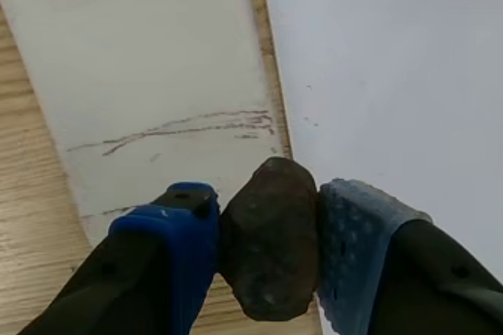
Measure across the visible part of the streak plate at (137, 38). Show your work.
True span ~ 6.1 cm
Edge pixels: (28, 72), (248, 3)
Apparent span = sqrt((248 - 28)**2 + (72 - 3)**2) = 231 px
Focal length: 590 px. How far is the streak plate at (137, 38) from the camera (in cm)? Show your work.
Depth = focal length * true span / apparent span = 590 * 6.1 / 231 = 15.6 cm
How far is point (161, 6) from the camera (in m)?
0.15
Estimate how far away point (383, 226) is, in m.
0.11
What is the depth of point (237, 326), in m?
0.21
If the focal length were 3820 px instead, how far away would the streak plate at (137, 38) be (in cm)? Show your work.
Depth = focal length * true span / apparent span = 3820 * 6.1 / 231 = 100.9 cm
